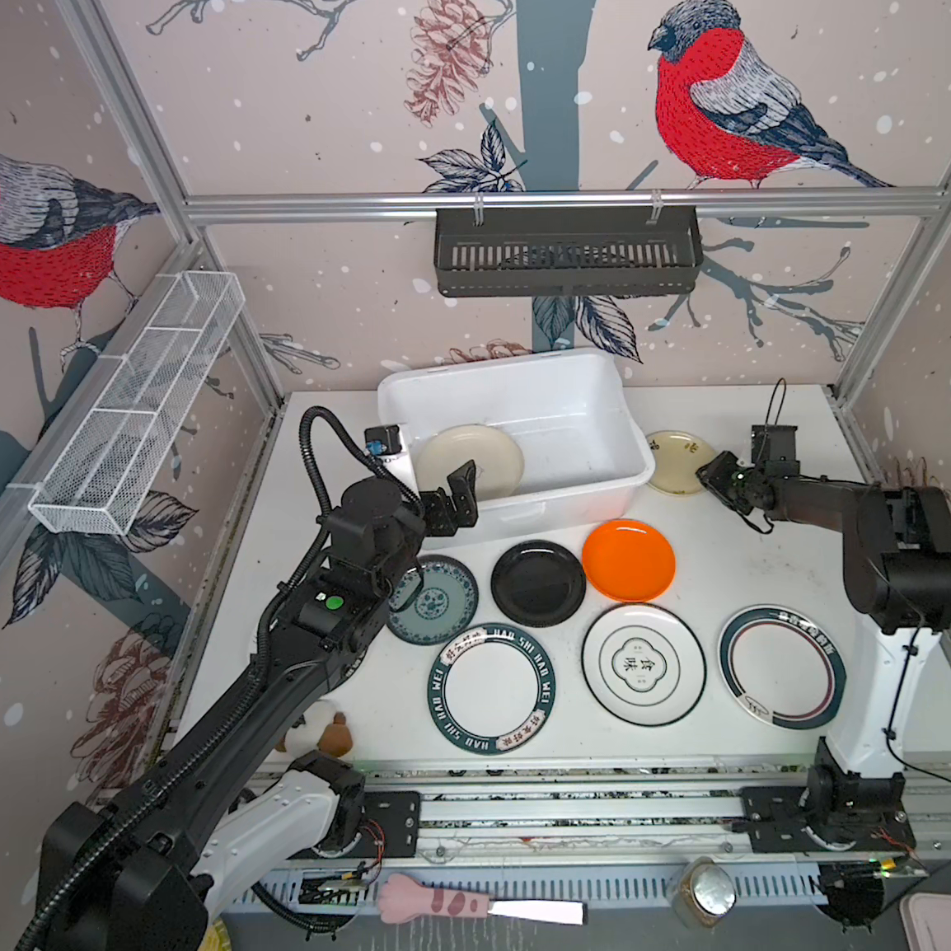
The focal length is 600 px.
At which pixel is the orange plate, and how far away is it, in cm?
(626, 559), 99.0 cm
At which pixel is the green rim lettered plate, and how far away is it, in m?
(494, 689), 0.850 m
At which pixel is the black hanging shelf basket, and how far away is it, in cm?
(479, 255), 96.7 cm
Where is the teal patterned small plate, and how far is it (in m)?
(447, 614), 0.933 m
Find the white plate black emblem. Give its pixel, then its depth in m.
(643, 664), 0.871 m
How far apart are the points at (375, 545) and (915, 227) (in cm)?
102.4
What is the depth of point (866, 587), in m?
0.577
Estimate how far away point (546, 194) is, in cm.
96.3
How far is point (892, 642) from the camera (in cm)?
58.4
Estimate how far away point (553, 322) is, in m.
1.185
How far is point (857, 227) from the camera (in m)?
1.023
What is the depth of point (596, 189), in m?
0.983
